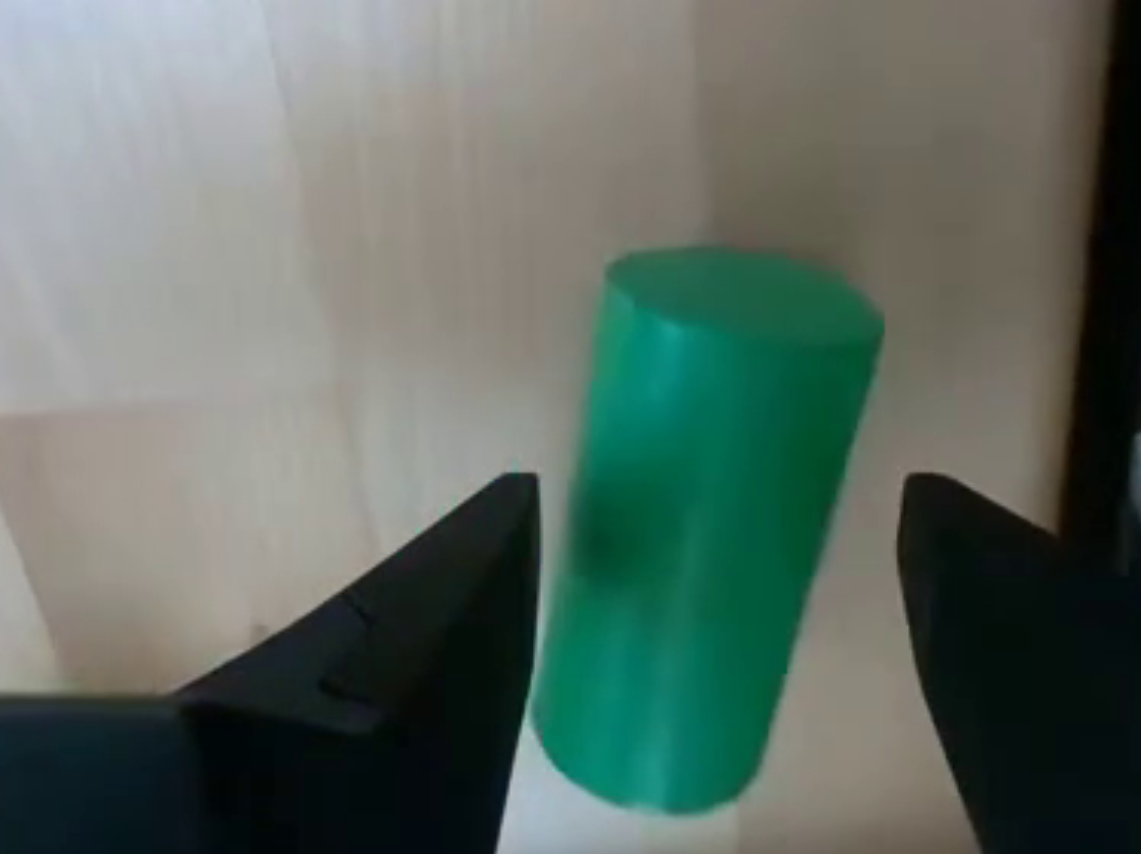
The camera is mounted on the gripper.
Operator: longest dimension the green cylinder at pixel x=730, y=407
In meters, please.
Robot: About 0.07 m.
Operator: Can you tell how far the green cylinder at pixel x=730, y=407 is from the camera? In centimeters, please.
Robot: Somewhere near 10 cm.
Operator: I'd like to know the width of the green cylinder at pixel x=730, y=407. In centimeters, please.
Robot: 3 cm wide.
